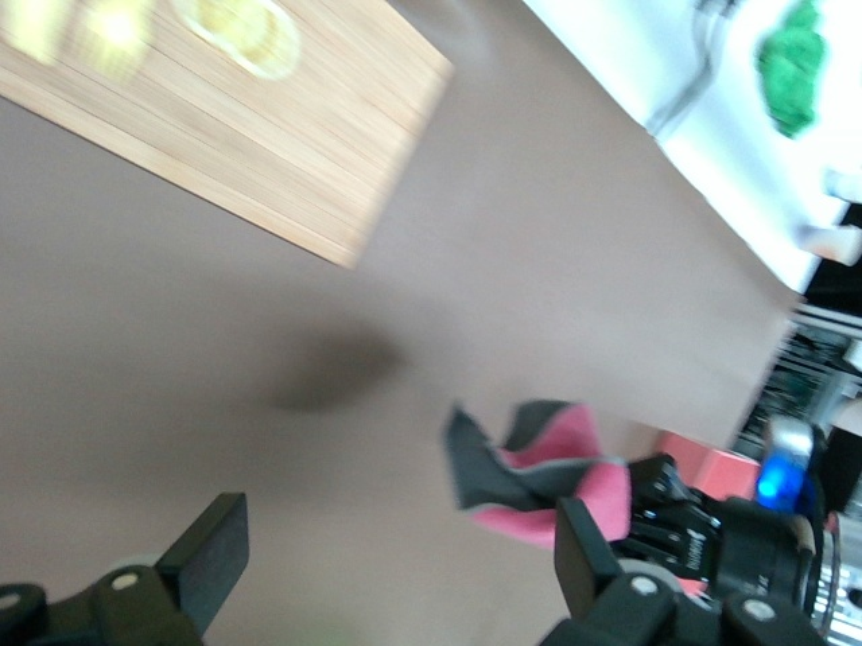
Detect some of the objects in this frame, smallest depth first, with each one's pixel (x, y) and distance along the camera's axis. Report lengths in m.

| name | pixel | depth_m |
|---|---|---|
| yellow brush | [115, 37] | 0.380 |
| wooden board | [311, 156] | 0.490 |
| green cloth | [789, 63] | 0.840 |

